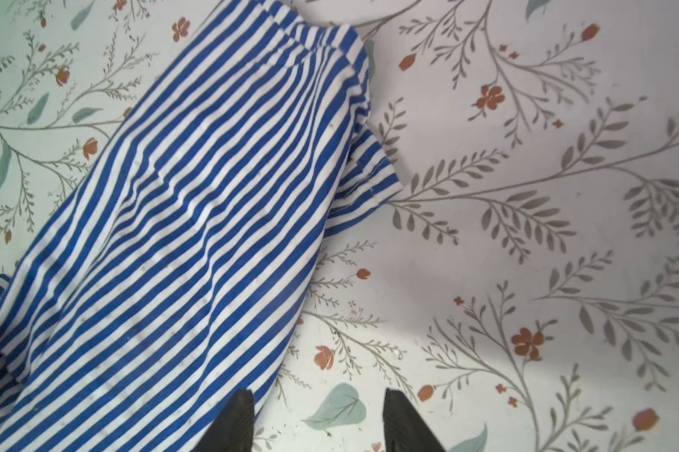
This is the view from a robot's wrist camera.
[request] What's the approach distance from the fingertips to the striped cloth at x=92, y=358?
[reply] roughly 7.0cm
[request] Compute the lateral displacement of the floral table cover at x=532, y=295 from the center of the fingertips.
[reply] right: 10.1cm
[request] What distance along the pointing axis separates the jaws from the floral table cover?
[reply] roughly 4.9cm
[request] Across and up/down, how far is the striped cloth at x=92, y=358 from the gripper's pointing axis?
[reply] left: 13.8cm; down: 5.5cm
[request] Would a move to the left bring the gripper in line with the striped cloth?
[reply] yes
